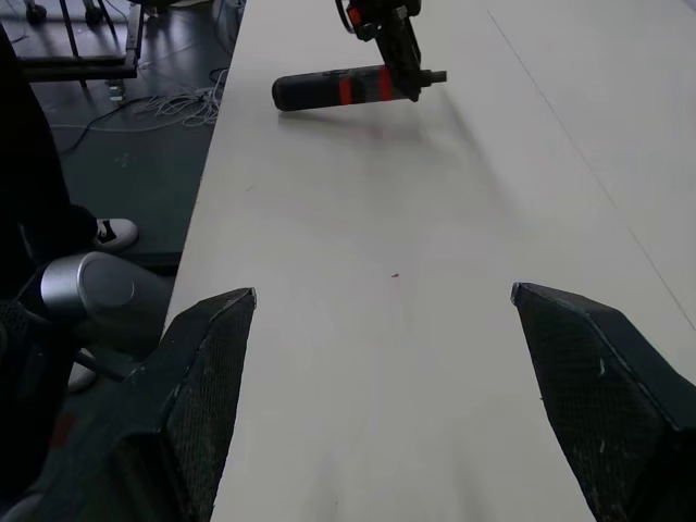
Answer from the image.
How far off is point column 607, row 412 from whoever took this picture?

Looks like 6.7 centimetres.

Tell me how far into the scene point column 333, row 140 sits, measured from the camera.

Approximately 42.3 centimetres.

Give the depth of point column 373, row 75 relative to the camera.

I'd estimate 39.4 centimetres.

